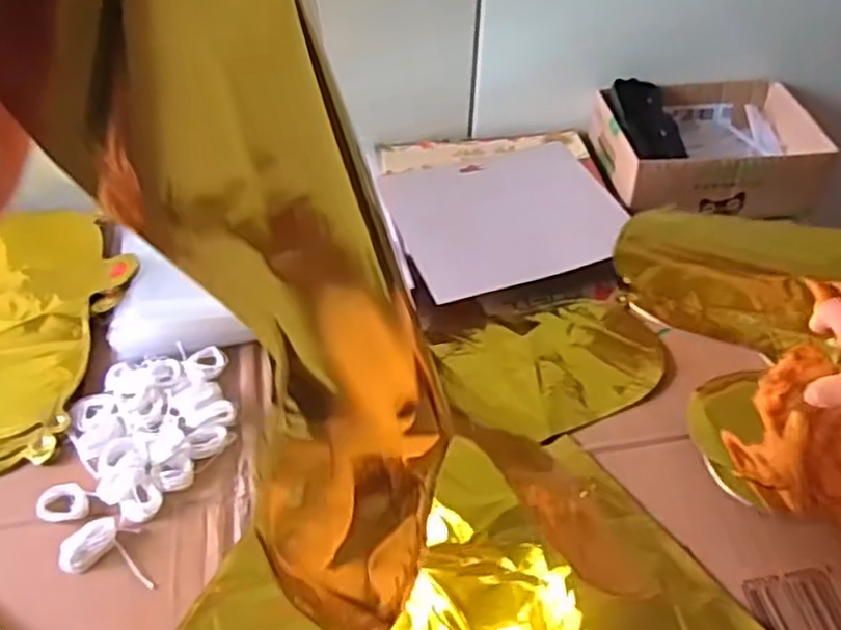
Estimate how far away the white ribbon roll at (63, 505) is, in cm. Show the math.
Edges: (36, 503), (91, 503)
True size ≈ 3.5 cm
Size in pixels = 91 − 36 = 55 px
Focal length ≈ 770 px
Depth = focal length × true size / size in pixels = 770 × 3.5 / 55 = 49.0 cm
